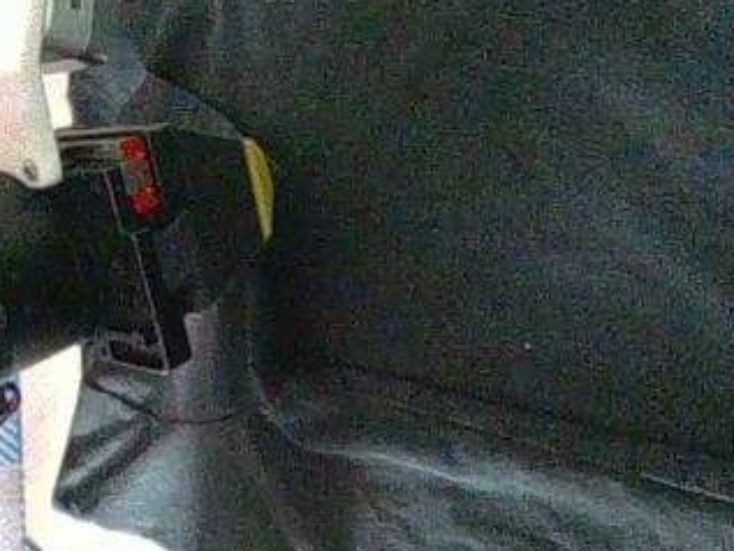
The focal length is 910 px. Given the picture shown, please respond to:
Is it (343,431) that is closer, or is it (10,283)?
(10,283)

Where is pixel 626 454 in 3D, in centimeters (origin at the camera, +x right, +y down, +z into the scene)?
(7.0, 4.9, 25.1)

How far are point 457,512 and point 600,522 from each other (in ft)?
0.195

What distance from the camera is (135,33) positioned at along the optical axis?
47.9 centimetres

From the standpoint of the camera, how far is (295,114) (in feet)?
1.217

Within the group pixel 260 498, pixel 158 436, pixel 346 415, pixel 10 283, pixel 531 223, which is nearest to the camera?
pixel 10 283

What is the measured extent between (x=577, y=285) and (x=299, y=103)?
0.499 ft

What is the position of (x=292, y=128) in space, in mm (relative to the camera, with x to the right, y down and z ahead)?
(-30, -59, 373)

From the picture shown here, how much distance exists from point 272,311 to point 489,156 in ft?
0.444

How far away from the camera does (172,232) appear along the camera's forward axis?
0.258m

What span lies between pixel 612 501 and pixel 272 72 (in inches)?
8.79

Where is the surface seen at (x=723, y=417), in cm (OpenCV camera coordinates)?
(8.8, 3.6, 23.1)

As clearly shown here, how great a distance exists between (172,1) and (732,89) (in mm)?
302

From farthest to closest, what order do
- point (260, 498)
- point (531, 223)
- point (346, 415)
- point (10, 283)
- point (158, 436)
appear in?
1. point (158, 436)
2. point (260, 498)
3. point (346, 415)
4. point (531, 223)
5. point (10, 283)

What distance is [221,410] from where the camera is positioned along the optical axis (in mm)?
421

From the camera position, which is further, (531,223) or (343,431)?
(343,431)

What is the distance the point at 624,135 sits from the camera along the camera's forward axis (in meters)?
0.252

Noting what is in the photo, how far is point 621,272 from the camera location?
0.253 m

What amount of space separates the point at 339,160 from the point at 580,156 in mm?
111

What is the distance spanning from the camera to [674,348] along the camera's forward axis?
0.241 m

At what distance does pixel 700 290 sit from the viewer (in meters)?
0.235

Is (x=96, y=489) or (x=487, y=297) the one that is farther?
(x=96, y=489)

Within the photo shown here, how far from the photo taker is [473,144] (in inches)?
11.58
